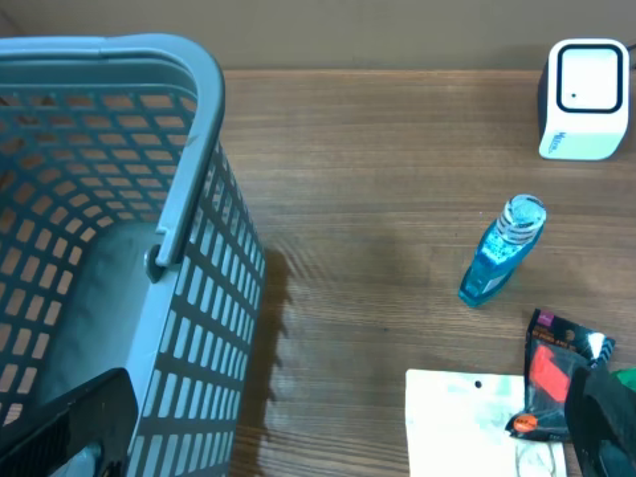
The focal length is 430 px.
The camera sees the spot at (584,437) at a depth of 0.084 m.
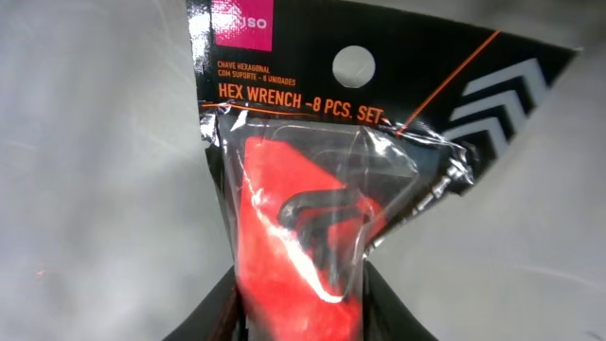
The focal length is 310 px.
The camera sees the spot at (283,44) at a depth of 0.098 m.
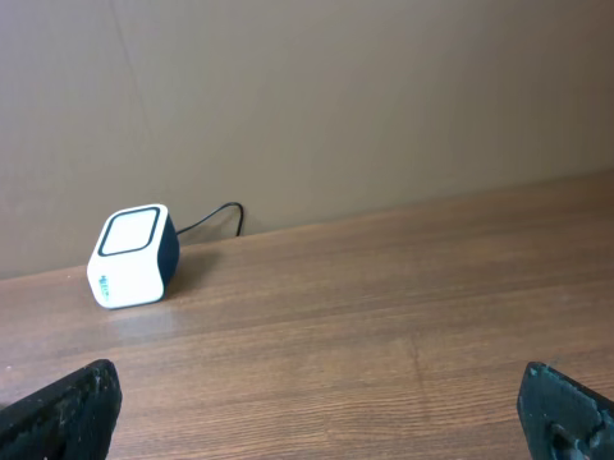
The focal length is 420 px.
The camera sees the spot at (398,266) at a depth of 0.481 m.
